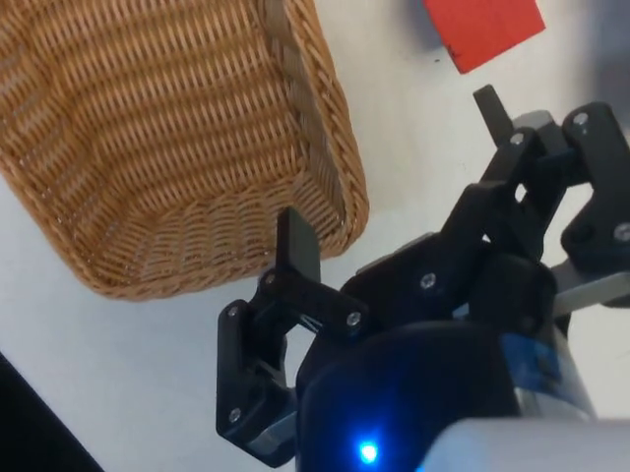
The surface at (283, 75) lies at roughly 0.369 meters from the camera.
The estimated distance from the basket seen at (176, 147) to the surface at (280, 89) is 0.080 meters.
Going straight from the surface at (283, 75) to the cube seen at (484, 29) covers 0.122 meters.
